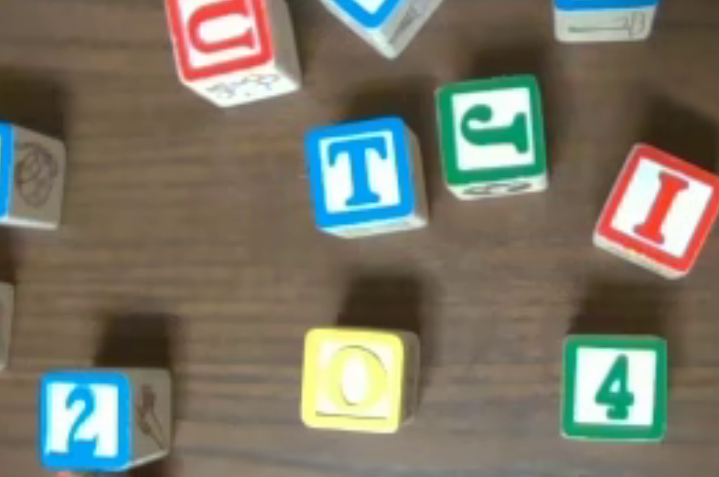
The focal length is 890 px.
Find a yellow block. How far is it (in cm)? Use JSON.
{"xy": [355, 357], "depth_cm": 26.9}
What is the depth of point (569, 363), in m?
0.263
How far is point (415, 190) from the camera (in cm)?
27.1
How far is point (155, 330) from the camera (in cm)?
30.6
